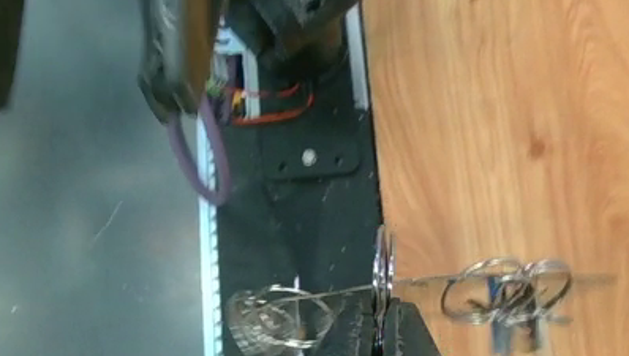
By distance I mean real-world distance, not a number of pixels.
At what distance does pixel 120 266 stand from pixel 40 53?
0.629 ft

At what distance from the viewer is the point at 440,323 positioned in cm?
45.0

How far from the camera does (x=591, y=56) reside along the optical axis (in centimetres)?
49.6

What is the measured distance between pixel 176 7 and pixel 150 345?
397mm

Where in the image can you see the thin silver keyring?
[383,255]

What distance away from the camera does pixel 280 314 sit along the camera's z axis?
0.464m

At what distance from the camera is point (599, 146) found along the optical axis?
473 mm

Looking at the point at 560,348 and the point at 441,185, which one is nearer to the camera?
the point at 560,348

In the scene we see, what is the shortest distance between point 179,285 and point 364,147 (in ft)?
0.538

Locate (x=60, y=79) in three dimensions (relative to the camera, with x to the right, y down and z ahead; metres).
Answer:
(-0.195, -0.075, 0.555)

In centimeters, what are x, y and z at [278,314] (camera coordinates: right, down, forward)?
(-2.4, 9.4, 46.5)

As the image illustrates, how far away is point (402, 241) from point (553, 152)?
0.416ft

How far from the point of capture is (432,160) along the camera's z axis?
1.605 ft

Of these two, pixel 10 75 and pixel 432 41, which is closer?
pixel 10 75

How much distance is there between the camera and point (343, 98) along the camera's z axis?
0.507m

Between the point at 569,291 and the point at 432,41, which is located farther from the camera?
the point at 432,41

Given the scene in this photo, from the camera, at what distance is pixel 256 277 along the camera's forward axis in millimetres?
476

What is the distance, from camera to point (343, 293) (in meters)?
0.459
